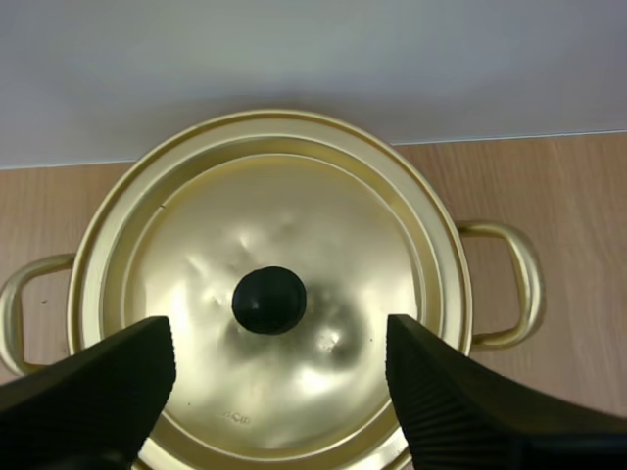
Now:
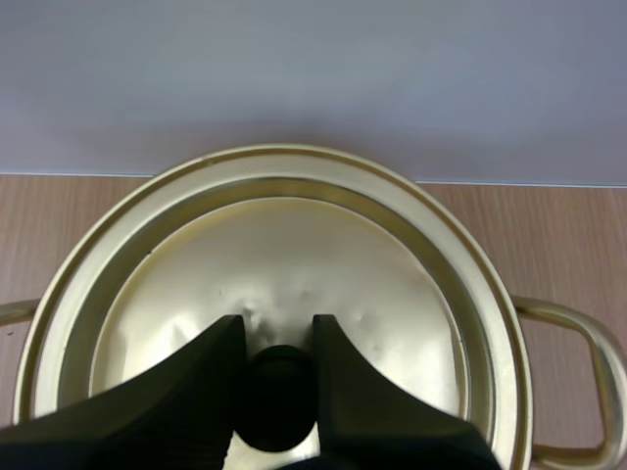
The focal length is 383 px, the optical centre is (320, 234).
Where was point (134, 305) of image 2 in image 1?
[146, 253]
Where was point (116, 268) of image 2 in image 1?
[129, 225]
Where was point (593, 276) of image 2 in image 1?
[539, 213]
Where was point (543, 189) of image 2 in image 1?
[492, 142]
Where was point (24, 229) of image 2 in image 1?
[46, 214]
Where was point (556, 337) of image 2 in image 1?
[511, 268]
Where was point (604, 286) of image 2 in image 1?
[550, 221]
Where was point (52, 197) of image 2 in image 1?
[66, 185]
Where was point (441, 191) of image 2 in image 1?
[402, 151]
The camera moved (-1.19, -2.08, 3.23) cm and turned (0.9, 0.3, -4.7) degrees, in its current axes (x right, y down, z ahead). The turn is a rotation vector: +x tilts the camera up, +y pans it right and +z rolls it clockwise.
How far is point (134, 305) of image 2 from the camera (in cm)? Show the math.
Same point in image 1: (146, 253)
Lens distortion: small
With the camera's turn undone = (146, 253) rotated by (-0.9, -0.3, 4.7) degrees = (142, 245)
Disparity in y = 245 − 305 = -60 px
Pixels from centre = 245 − 234 = 11 px
Depth = (focal length × move down − pixels from centre × move ahead) ÷ disparity = (383 × (-2.08) − 11 × 3.23) ÷ (-60) = (-796.64 − 35.53) ÷ (-60) = -832.17 ÷ (-60) = 13.9 cm
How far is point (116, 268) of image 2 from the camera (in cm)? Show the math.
Same point in image 1: (129, 225)
Lens distortion: small
With the camera's turn undone = (129, 225) rotated by (-0.9, -0.3, 4.7) degrees = (128, 215)
Disparity in y = 215 − 268 = -53 px
Pixels from centre = 215 − 234 = -19 px
Depth = (focal length × move down − pixels from centre × move ahead) ÷ disparity = (383 × (-2.08) − (-19) × 3.23) ÷ (-53) = (-796.64 − (-61.37)) ÷ (-53) = -735.27 ÷ (-53) = 13.9 cm
